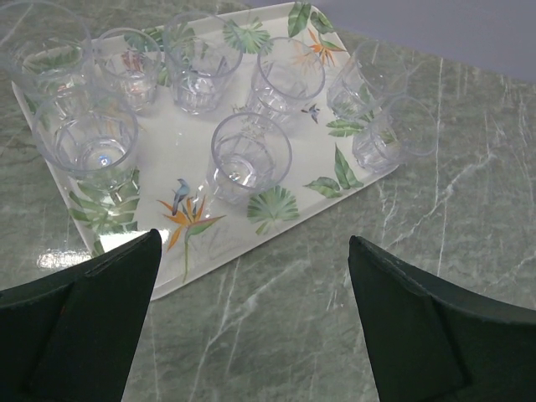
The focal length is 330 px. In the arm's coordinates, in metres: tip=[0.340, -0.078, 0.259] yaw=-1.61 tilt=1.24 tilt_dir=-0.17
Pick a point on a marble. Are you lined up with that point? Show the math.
Marble: pixel (265, 328)
Spot straight below the gripper: (189, 286)
Error right in the image ≈ 0.091 m
Error up in the image ≈ -0.044 m
Image right, in the arm's axes = (cos(yaw), sin(yaw)) = (cos(-1.61), sin(-1.61)) = (-0.039, -0.999)
Image up, in the arm's axes = (-sin(yaw), cos(yaw)) = (0.999, -0.039)
Move = error right * image right + error up * image up = 0.091 * (-0.039, -0.999) + (-0.044) * (0.999, -0.039) = (-0.048, -0.089) m
Target = tip + move = (0.340, -0.078) + (-0.048, -0.089) = (0.292, -0.167) m
Distance to move = sqrt((-0.048)^2 + (-0.089)^2) = 0.101 m
Lined up (within 0.02 m)? 0.101 >= 0.02, so no
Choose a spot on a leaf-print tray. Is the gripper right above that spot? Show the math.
Leaf-print tray: pixel (205, 232)
Spot straight below the gripper: (189, 286)
Error right in the image ≈ 0.013 m
Error up in the image ≈ 0.062 m
Image right, in the arm's axes = (cos(yaw), sin(yaw)) = (cos(-1.61), sin(-1.61)) = (-0.039, -0.999)
Image up, in the arm's axes = (-sin(yaw), cos(yaw)) = (0.999, -0.039)
Move = error right * image right + error up * image up = 0.013 * (-0.039, -0.999) + 0.062 * (0.999, -0.039) = (0.061, -0.015) m
Target = tip + move = (0.340, -0.078) + (0.061, -0.015) = (0.401, -0.093) m
Distance to move = sqrt(0.061^2 + (-0.015)^2) = 0.063 m
Lined up (within 0.02 m)? 0.063 >= 0.02, so no
